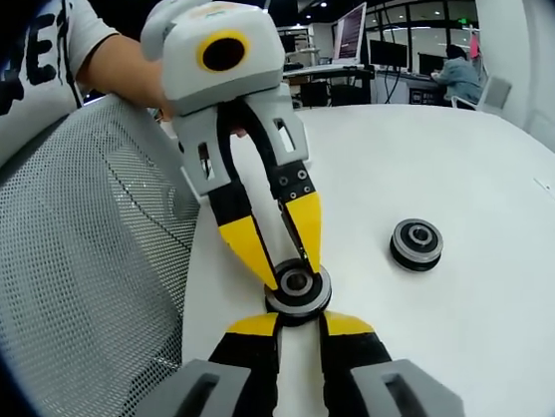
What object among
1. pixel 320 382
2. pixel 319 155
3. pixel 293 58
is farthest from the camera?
pixel 293 58

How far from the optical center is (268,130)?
12.2 cm

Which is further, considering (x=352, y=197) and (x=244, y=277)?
(x=352, y=197)

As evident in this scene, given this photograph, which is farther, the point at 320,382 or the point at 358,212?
the point at 358,212

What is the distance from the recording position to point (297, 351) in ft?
0.339

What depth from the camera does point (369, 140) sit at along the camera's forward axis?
1.018 ft

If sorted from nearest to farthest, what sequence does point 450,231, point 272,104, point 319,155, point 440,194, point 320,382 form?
point 320,382, point 272,104, point 450,231, point 440,194, point 319,155

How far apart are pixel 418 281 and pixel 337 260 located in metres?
0.064

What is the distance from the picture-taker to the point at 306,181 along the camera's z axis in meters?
0.122

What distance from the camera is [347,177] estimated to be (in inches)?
9.18

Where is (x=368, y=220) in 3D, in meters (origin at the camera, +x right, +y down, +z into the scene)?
(0.080, 0.011, 0.175)

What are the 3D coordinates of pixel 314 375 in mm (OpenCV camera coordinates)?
(19, 93, 89)

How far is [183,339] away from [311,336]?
8.9cm

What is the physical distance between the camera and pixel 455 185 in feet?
0.621

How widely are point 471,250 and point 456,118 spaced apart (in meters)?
0.548

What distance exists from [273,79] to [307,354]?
161 mm

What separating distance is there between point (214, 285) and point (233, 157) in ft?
0.772

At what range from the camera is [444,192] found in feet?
0.601

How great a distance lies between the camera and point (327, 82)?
264.8cm

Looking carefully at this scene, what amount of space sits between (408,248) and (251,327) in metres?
0.112

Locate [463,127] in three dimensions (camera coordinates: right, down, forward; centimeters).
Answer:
(46.7, -21.5, 34.9)

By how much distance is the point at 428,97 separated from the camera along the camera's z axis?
1.455m

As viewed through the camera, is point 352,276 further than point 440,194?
No
